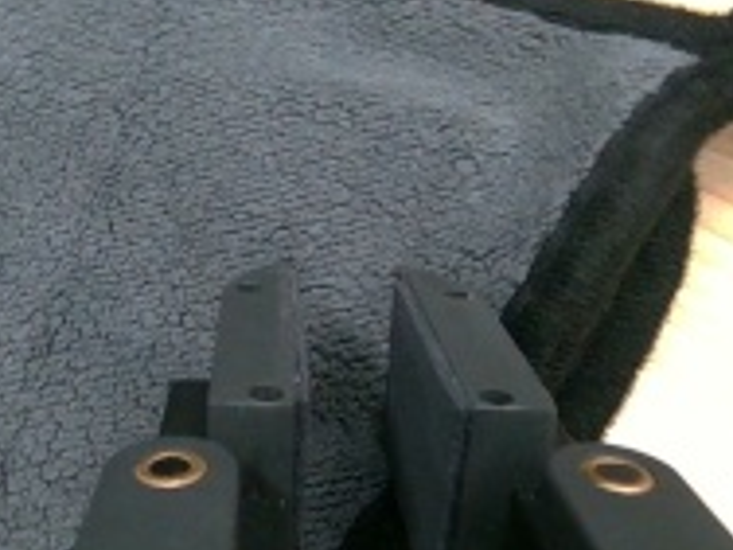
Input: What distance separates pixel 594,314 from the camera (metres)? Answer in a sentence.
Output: The z-distance from the camera to pixel 594,314 is 0.105 metres.
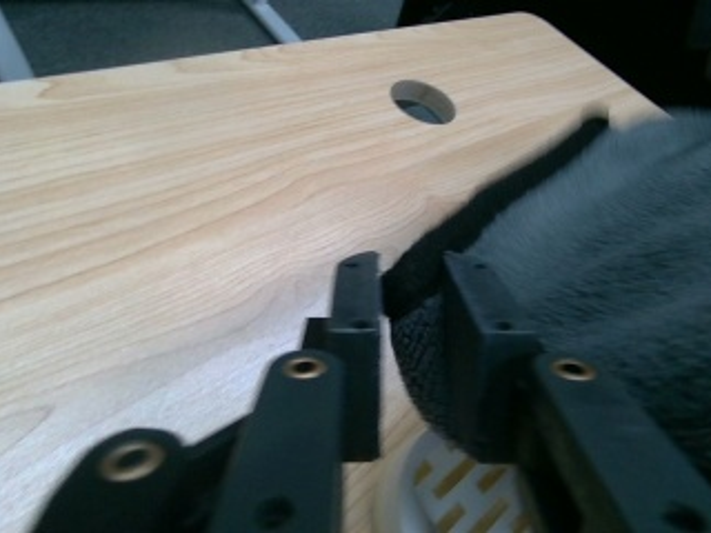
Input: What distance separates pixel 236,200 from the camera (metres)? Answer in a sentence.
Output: The z-distance from the camera to pixel 236,200 is 0.244 metres.
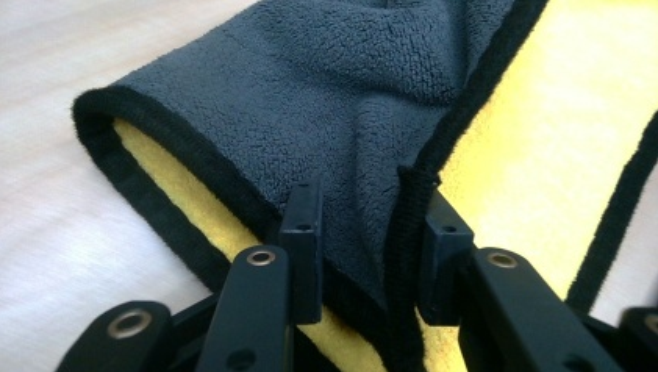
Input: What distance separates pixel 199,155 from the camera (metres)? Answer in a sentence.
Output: The z-distance from the camera to pixel 199,155 is 0.095 metres.
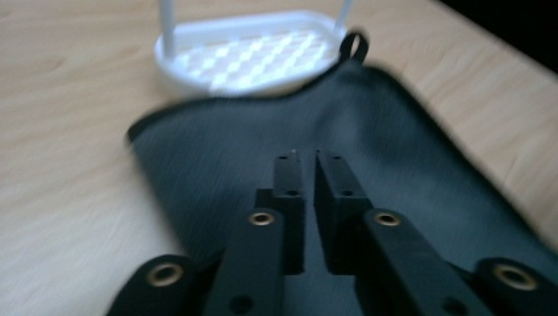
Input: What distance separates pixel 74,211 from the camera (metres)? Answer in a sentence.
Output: The z-distance from the camera to pixel 74,211 is 0.137 metres.
